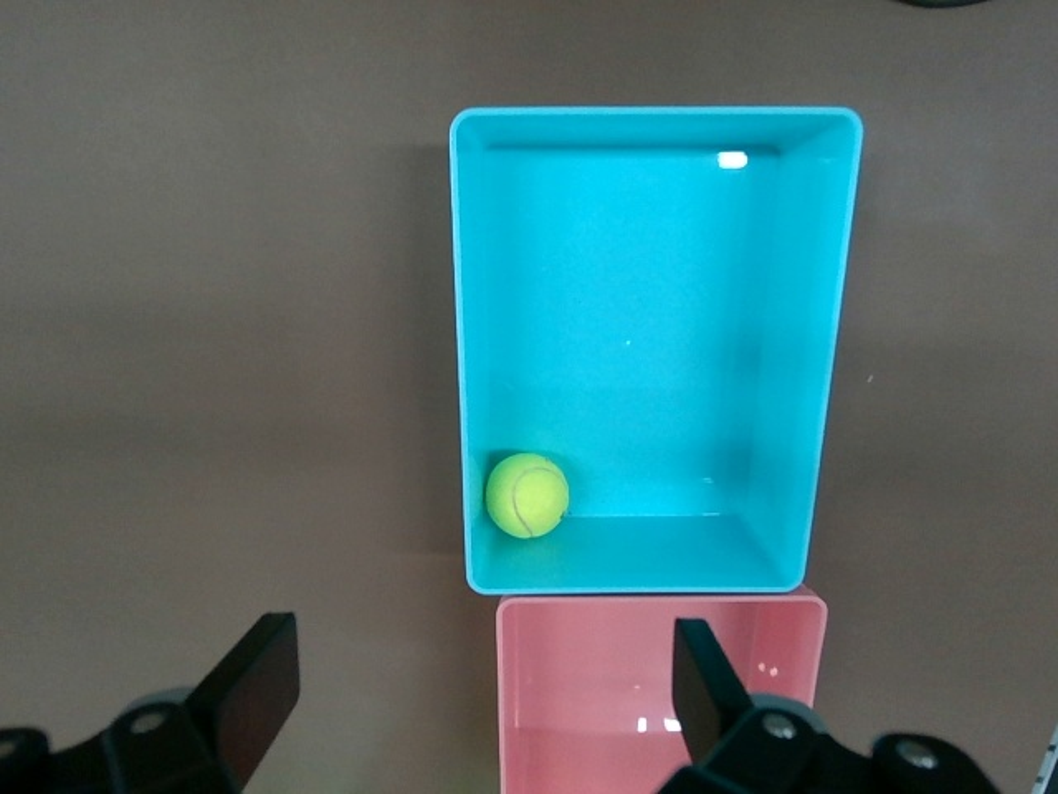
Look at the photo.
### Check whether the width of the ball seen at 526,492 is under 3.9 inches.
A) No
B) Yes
B

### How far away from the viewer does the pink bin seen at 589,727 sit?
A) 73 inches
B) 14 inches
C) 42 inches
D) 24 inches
D

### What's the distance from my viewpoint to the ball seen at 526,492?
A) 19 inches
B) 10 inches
A

